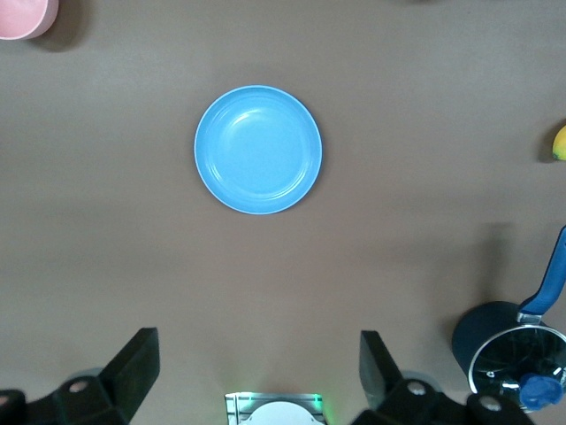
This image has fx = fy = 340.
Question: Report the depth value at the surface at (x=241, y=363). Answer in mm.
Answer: Around 662 mm.

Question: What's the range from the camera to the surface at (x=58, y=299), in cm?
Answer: Around 64 cm.

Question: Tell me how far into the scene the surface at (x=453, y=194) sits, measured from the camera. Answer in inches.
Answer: Around 22 in.

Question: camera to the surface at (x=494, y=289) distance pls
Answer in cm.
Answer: Around 60 cm.

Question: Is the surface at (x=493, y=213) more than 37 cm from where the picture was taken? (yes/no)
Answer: Yes.

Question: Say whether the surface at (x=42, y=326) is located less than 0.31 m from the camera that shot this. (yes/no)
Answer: No.

